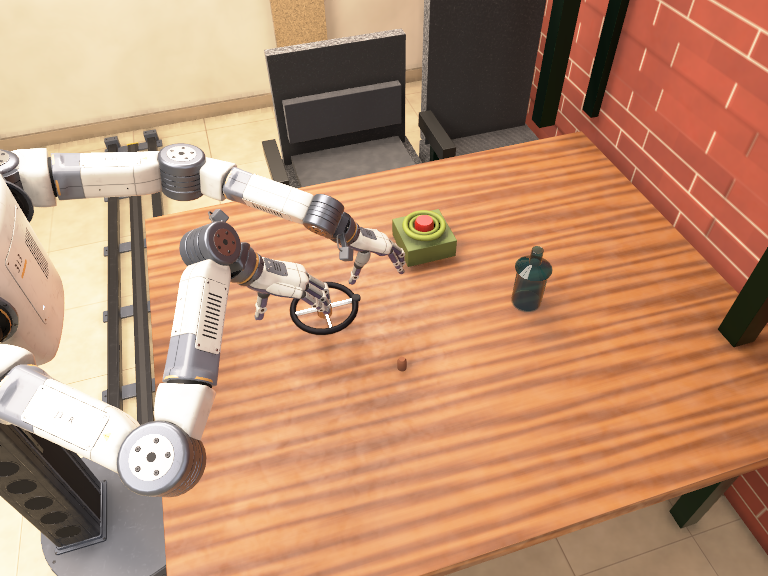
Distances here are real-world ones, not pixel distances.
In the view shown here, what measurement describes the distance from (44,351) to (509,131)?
6.412ft

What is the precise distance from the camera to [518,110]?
2.448m

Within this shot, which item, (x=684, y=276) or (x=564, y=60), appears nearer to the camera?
(x=684, y=276)

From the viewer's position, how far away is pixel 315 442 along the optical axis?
1298mm

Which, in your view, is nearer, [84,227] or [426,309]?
[426,309]

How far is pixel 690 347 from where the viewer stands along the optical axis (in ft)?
4.758

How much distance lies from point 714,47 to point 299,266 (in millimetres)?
1284

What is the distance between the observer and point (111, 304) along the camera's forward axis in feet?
8.276

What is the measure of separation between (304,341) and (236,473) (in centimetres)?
36.0

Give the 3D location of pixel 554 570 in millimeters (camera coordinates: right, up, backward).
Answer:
(510, -845, -1813)

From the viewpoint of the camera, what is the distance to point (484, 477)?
1237 millimetres

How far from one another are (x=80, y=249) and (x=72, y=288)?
25.3cm

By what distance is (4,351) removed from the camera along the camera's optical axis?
85.6 centimetres

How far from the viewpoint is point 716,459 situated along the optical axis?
1.254 metres

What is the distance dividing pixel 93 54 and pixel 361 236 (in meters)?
2.606

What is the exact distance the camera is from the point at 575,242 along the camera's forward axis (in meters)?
1.706

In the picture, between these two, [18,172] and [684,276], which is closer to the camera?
[18,172]

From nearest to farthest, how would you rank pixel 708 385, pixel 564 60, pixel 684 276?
pixel 708 385
pixel 684 276
pixel 564 60

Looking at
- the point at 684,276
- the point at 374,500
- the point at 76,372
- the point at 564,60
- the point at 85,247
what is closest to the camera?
the point at 374,500

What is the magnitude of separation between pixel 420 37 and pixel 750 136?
248.1 cm

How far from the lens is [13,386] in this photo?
2.718 ft

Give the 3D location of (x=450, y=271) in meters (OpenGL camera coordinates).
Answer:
(0.180, 0.045, -1.638)

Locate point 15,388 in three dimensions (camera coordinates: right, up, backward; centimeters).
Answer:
(-50.4, -13.7, -82.9)
